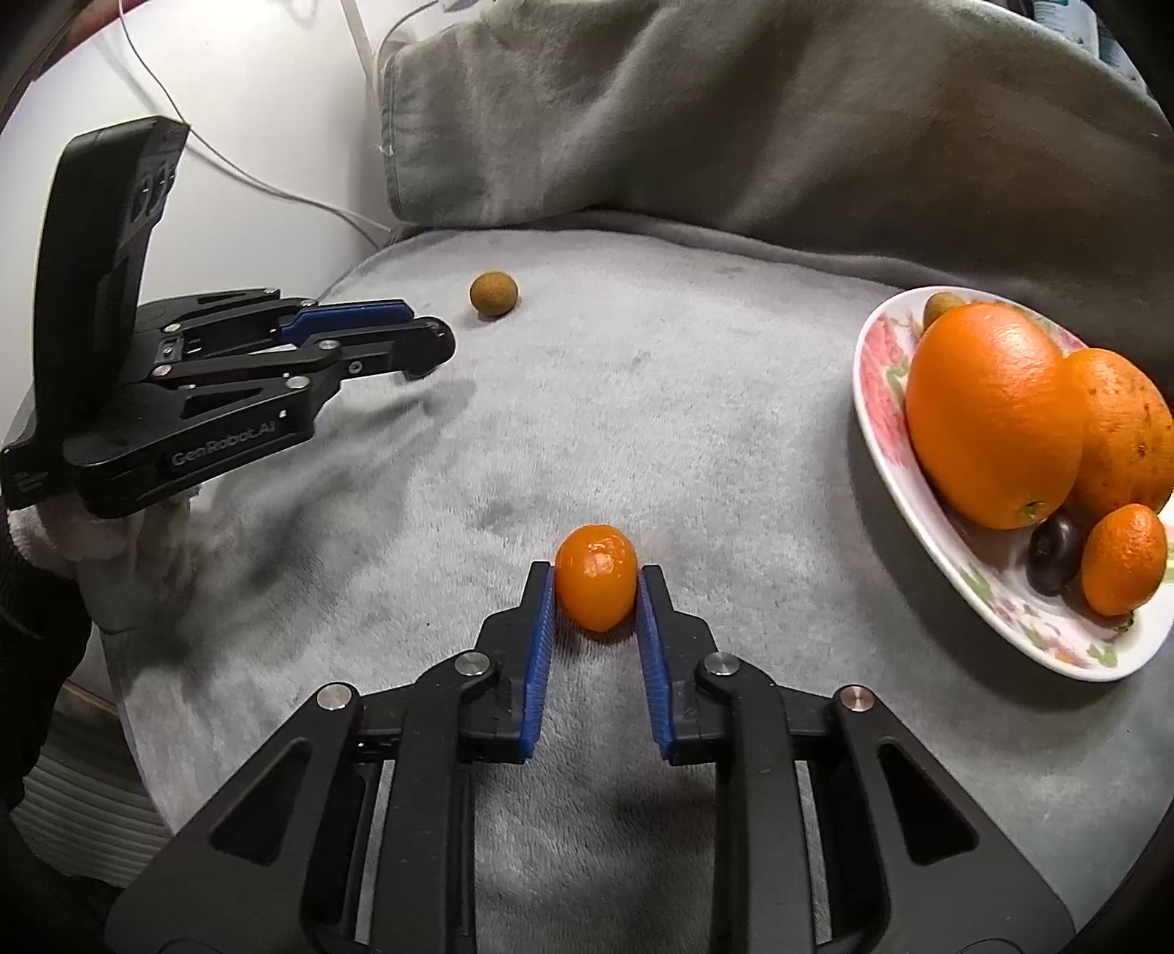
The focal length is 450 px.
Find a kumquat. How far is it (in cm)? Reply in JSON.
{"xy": [595, 588], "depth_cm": 11.3}
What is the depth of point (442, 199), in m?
0.325
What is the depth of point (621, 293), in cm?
23.5
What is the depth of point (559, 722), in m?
0.107
